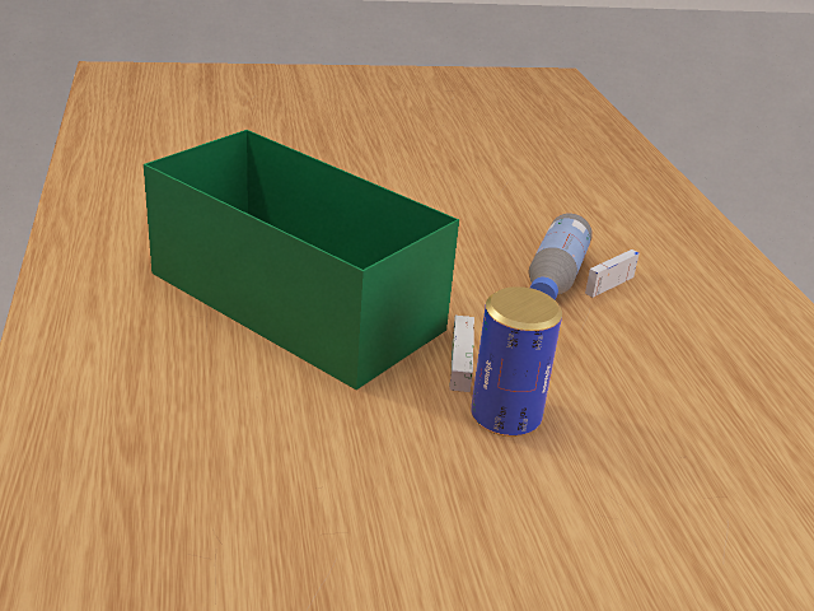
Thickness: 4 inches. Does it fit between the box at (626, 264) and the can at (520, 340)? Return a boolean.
True
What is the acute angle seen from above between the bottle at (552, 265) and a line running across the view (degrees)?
Approx. 70 deg.
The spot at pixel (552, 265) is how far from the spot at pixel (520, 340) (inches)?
Approx. 10 inches.
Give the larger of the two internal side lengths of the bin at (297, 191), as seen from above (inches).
Approx. 12 inches.
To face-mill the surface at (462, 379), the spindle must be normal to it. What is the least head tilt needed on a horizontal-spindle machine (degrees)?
Approx. 0 deg.
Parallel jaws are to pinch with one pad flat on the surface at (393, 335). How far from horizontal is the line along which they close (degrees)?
Approx. 0 deg.
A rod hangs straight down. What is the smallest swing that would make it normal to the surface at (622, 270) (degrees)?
Approx. 90 deg.
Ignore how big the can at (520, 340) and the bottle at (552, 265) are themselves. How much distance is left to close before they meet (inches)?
Approx. 6 inches.
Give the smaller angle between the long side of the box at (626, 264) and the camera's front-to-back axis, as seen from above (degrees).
Approx. 45 deg.
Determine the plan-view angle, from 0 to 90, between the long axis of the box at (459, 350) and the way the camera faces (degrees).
Approx. 2 deg.
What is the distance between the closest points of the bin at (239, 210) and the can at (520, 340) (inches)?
Approx. 4 inches.
